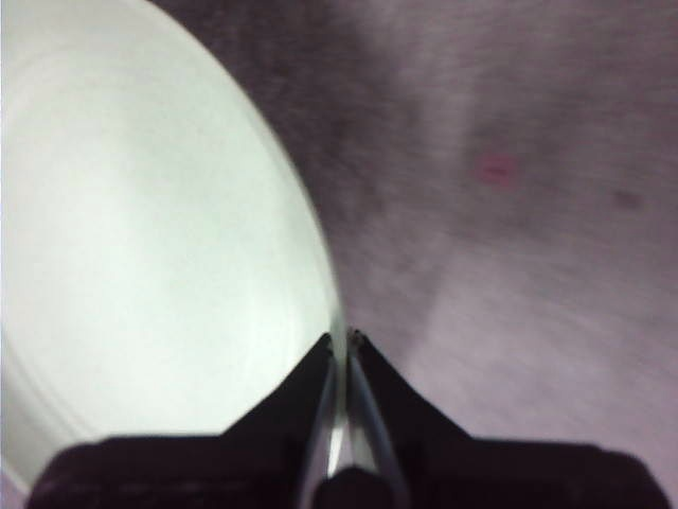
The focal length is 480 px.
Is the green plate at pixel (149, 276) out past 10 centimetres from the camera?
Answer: Yes.
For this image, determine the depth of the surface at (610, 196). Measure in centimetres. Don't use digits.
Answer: Fourteen centimetres.
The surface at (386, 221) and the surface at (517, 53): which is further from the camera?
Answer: The surface at (386, 221).
